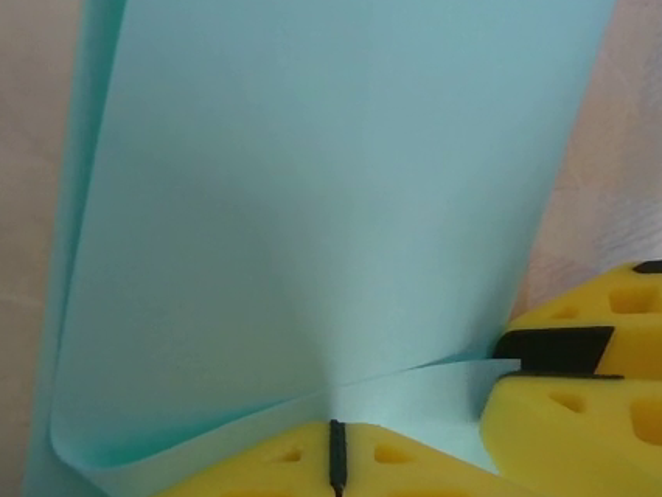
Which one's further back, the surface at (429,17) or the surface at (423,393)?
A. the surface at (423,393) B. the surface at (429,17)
A.
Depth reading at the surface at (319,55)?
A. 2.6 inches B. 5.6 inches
A.
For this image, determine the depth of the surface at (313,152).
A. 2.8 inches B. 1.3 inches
A.
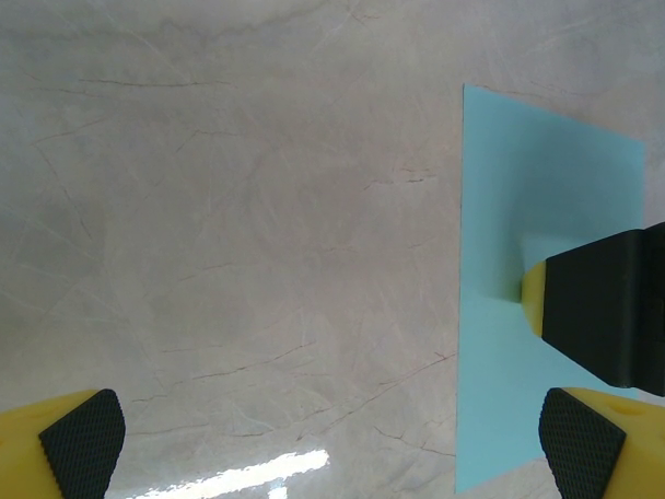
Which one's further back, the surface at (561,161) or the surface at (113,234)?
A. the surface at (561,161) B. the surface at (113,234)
A.
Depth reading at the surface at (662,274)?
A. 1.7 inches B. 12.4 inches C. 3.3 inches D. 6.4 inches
D.
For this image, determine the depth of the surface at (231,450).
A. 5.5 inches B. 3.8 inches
A.
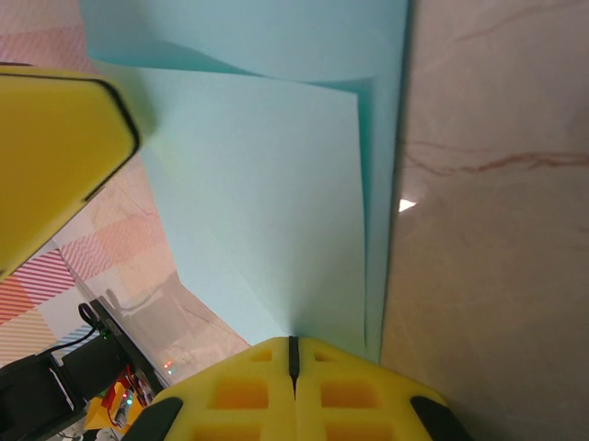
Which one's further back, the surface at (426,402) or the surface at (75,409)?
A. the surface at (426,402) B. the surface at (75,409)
B.
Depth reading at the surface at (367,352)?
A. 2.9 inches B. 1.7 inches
A.
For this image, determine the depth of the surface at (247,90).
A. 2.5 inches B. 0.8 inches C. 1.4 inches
A.
